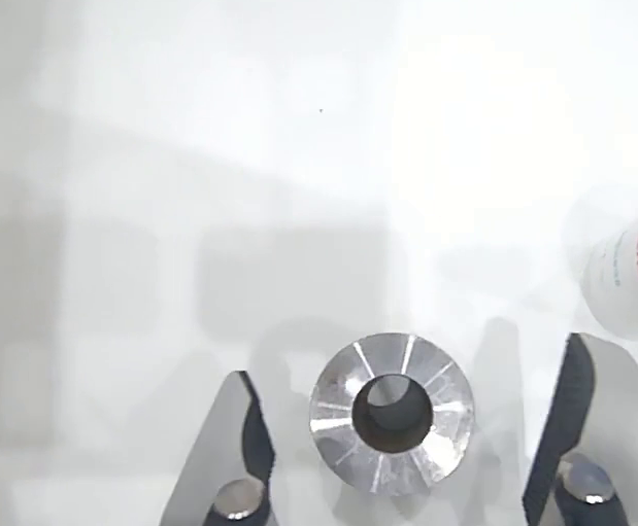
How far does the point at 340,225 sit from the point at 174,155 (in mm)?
60

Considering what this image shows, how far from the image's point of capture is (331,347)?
0.164 meters

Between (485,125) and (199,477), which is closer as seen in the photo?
(199,477)

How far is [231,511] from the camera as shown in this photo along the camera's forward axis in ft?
0.275

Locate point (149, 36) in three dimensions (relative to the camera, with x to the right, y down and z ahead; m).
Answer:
(-0.056, -0.074, 0.192)

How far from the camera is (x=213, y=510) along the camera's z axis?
8.5cm

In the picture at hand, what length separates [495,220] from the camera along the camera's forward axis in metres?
0.162

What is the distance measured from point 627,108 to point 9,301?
8.54 inches

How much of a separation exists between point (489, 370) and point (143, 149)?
0.445 feet

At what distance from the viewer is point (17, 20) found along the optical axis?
0.202 m

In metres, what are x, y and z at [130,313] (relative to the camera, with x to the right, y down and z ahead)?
(-0.061, 0.019, 0.177)

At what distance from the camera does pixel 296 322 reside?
0.168 metres

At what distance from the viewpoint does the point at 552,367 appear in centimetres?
15.1

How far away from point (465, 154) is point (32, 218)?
0.475ft

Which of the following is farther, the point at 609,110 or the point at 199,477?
the point at 609,110

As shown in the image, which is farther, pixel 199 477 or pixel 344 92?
pixel 344 92

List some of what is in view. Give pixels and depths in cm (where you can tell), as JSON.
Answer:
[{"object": "shiny metal cone", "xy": [395, 426]}, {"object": "white table", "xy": [296, 62], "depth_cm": 18.2}]

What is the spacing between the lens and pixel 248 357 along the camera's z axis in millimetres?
168
